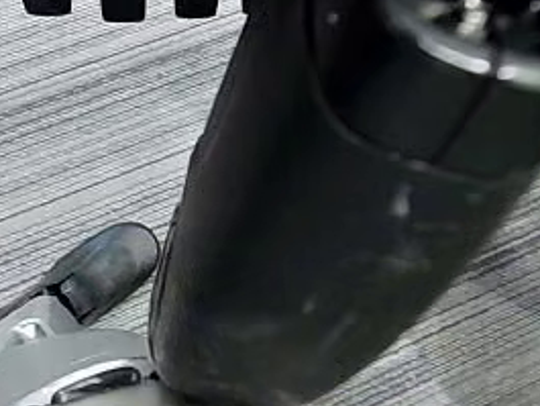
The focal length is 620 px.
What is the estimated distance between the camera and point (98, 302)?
0.58 metres

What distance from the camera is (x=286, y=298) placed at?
0.242ft

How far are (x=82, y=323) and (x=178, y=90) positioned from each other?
0.804 feet

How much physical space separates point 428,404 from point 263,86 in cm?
67.6

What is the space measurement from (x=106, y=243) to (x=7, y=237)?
98 millimetres

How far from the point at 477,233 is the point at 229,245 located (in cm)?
2.7

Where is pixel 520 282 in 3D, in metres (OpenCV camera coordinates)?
(0.259, 0.079, 0.718)

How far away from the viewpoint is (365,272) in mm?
67

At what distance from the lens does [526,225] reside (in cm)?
72.1

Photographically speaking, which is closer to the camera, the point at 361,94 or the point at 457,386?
the point at 361,94

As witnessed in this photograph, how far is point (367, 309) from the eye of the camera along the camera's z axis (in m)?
0.07

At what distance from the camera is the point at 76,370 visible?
208 millimetres

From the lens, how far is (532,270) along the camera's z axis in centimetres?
72.2

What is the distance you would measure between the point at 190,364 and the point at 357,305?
0.104 ft

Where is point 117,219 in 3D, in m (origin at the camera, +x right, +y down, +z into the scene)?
(-0.150, 0.017, 0.603)

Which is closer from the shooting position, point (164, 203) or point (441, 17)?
point (441, 17)

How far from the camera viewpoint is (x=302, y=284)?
0.07 meters

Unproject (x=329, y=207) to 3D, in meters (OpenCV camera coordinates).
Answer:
(0.006, 0.000, 0.064)

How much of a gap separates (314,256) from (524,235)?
0.70 meters

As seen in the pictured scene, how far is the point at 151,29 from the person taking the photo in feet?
2.01
